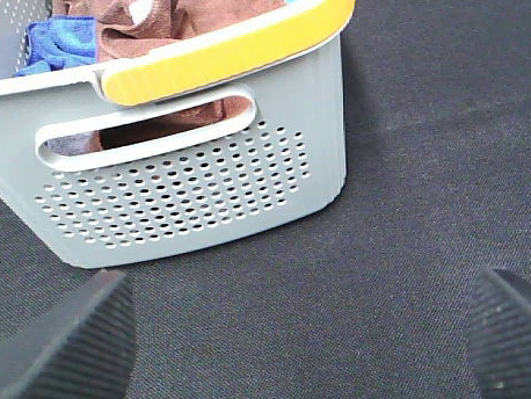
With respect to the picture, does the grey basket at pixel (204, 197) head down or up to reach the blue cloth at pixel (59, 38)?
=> Up
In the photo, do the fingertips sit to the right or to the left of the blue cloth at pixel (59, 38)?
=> Right
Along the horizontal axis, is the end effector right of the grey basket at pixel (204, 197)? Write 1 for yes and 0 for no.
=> 1
